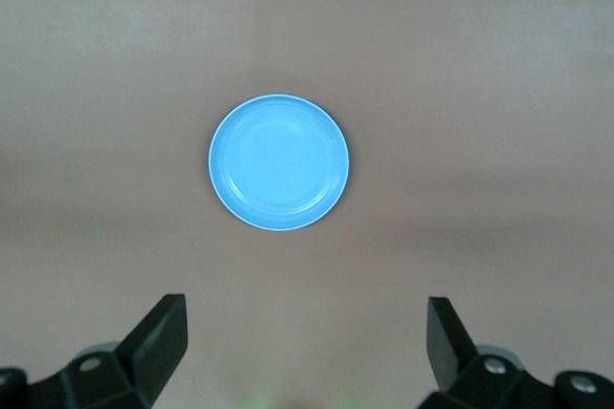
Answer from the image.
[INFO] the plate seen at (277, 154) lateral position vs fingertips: 72 mm to the left
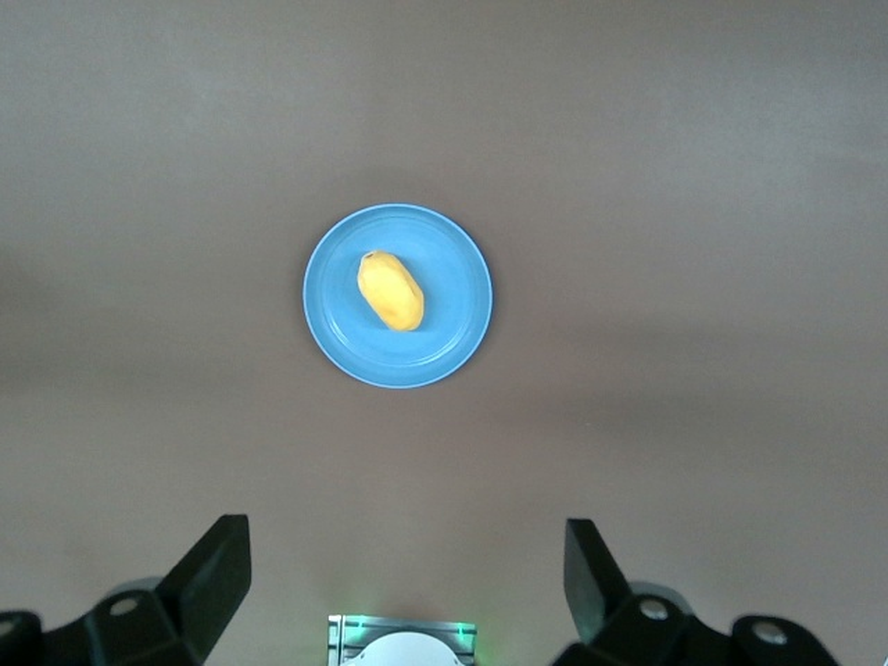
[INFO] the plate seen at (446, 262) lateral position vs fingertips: 13 mm to the right
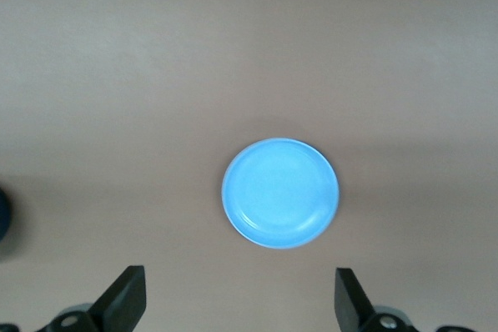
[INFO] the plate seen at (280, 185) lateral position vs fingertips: 42 mm to the right
